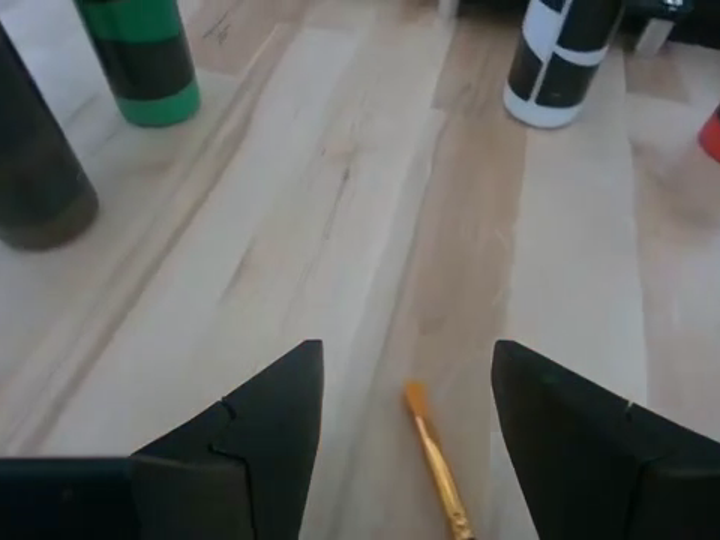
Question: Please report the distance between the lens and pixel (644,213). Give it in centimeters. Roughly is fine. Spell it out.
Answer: Eighteen centimetres.

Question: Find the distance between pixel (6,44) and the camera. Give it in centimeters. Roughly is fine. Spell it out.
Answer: Thirteen centimetres.

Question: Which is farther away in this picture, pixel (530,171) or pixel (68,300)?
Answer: Pixel (530,171).

